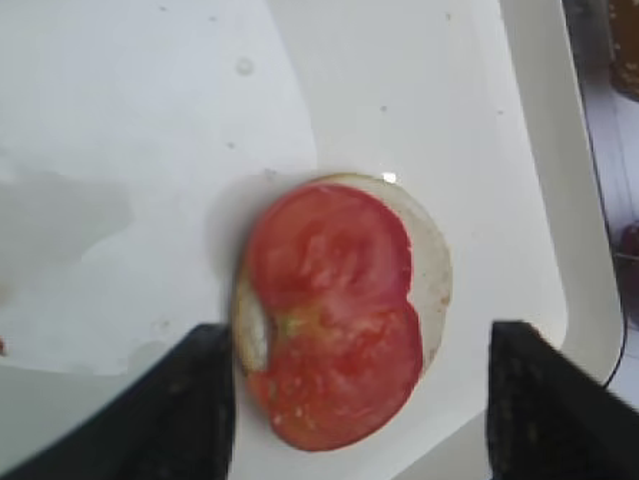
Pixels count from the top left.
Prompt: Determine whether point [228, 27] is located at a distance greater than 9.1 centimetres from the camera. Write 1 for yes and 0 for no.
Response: 1

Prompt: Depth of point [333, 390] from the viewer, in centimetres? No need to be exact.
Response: 24 centimetres

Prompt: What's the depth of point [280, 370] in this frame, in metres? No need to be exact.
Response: 0.23 metres

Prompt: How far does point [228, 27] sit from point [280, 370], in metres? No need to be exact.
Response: 0.11 metres

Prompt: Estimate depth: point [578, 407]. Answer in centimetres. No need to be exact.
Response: 9 centimetres

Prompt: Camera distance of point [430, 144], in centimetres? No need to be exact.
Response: 27 centimetres

